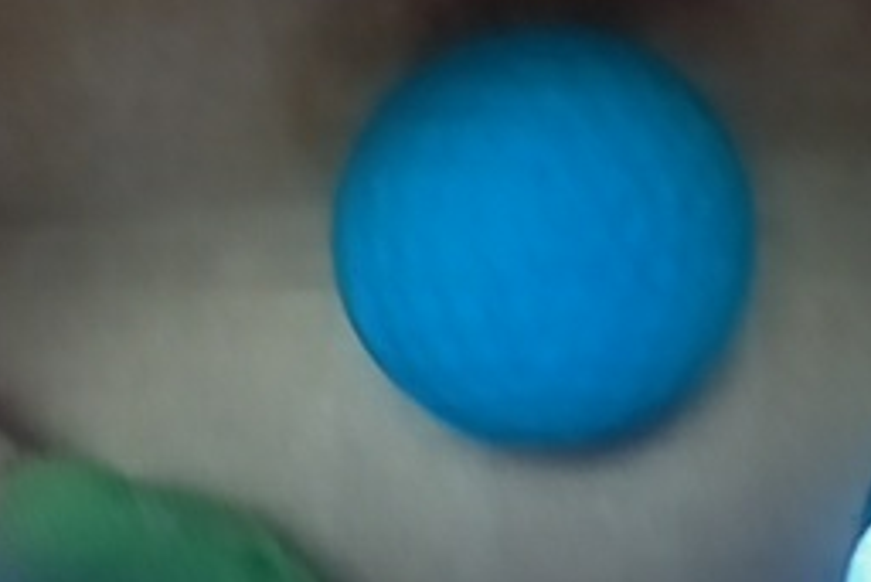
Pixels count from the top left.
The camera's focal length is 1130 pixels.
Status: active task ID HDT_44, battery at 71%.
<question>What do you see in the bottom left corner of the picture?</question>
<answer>A blurry green object with a rounded edge, only partly in view.</answer>
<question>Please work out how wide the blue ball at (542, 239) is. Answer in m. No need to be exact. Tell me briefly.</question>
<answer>The estimated width of the blue ball at (542, 239) is 0.04 m.</answer>
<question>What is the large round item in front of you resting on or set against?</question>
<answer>It is against a plain, blurry grey-beige surface.</answer>
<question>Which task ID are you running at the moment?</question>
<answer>HDT_44</answer>
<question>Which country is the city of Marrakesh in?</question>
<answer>Morocco</answer>
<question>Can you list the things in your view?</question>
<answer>I can see a round blue object, part of a green object, and a bit of something pale and blue at the right edge, all against a greyish surface.</answer>
